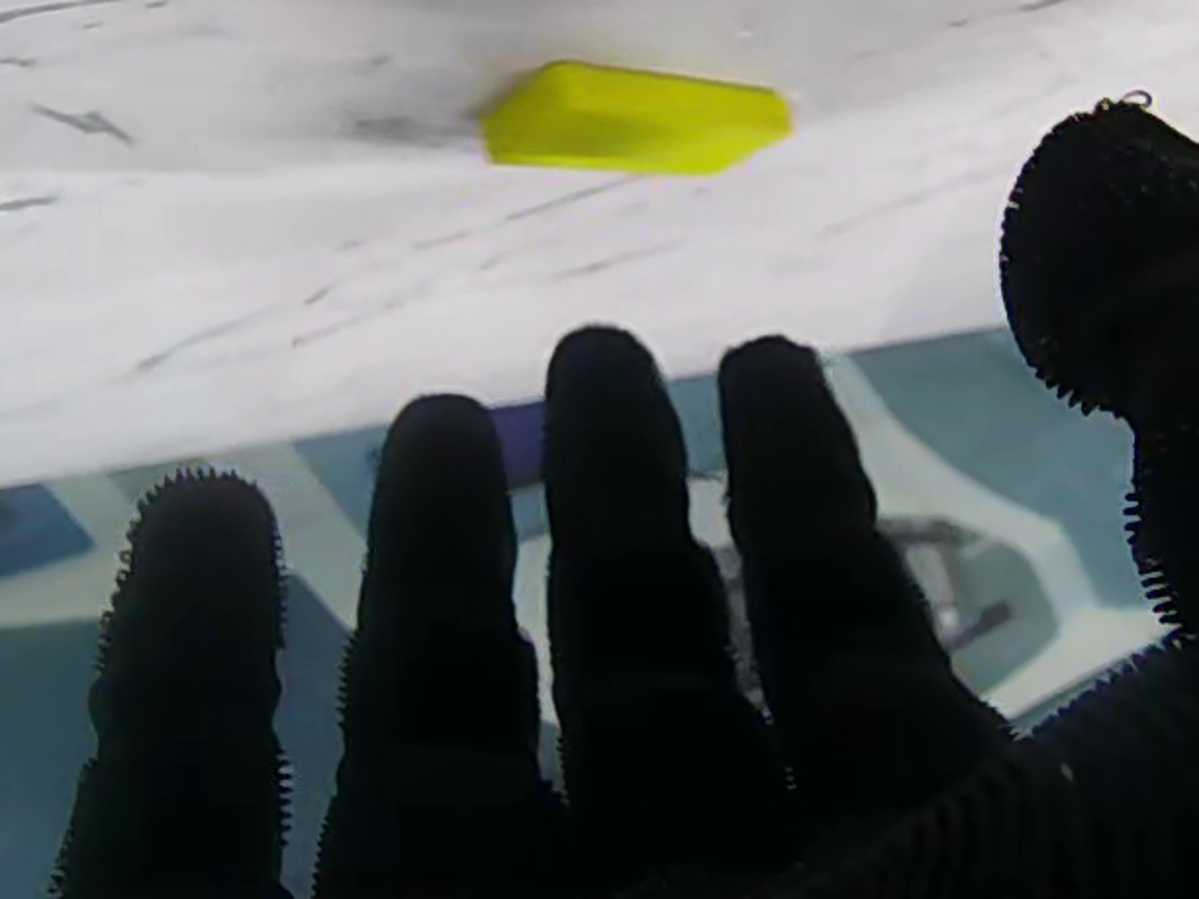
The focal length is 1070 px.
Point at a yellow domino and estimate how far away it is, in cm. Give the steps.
Position in the image: (635, 116)
Edges: (482, 108), (790, 132)
Span in the image = √((790 − 482)² + (132 − 108)²) = 309 px
Real span ≈ 4.6 cm
Depth = focal length × real span / span in the image = 1070 × 4.6 / 309 = 15.9 cm
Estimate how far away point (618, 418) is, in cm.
12.7
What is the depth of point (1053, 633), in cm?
72.9
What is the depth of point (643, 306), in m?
0.299
